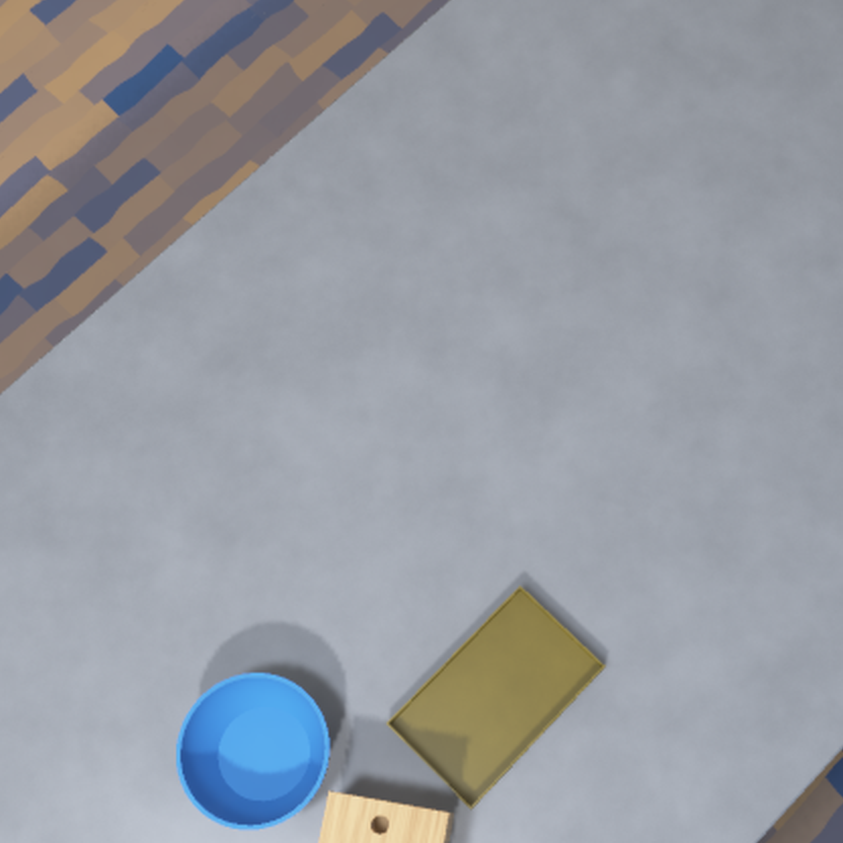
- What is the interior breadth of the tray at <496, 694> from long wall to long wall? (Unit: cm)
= 9
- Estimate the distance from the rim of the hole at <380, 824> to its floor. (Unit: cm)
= 2
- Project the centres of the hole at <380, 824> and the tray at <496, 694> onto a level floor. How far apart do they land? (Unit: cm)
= 13
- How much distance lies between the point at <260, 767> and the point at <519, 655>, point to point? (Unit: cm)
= 22
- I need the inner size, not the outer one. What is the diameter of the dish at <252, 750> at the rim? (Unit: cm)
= 11
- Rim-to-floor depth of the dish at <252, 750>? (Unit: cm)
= 4
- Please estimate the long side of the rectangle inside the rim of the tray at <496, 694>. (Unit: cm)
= 15
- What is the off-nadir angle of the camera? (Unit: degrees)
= 18
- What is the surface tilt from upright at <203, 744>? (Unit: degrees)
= 29
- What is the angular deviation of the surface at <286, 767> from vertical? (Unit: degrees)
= 90
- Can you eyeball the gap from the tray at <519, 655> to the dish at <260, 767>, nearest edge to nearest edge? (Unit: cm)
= 5
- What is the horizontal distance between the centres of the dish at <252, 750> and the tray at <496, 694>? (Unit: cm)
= 18
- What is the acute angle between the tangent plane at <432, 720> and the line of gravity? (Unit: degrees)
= 90
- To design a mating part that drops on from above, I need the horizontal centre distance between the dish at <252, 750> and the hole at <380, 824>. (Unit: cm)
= 11
